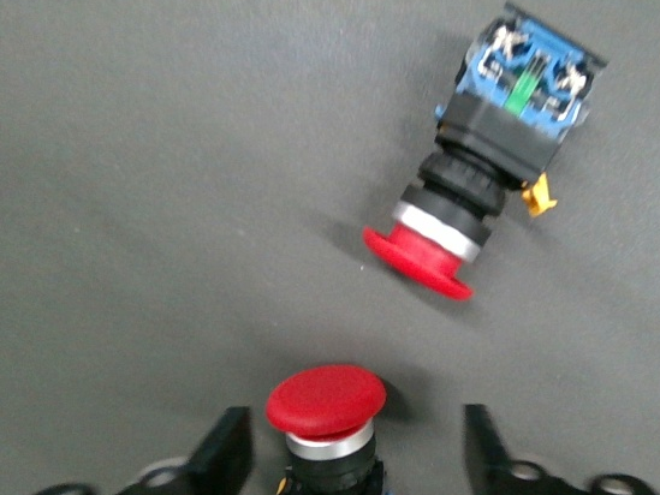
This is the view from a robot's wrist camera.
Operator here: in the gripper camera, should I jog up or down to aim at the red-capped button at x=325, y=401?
up
